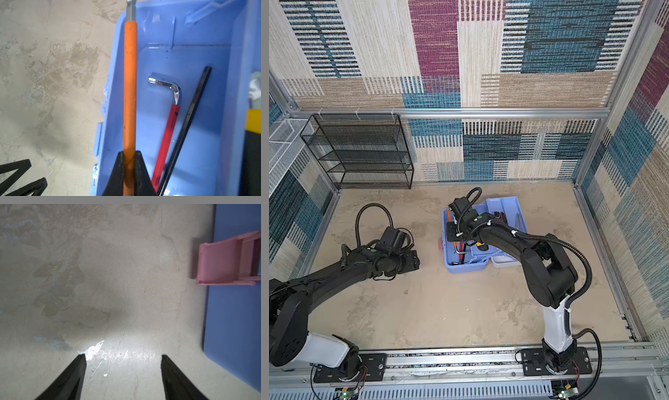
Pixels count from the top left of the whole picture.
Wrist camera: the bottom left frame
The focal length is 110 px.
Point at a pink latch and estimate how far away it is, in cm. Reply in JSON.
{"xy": [217, 263], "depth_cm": 12.8}
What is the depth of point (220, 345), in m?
0.14
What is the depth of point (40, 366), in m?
0.12
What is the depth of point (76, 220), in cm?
11.7
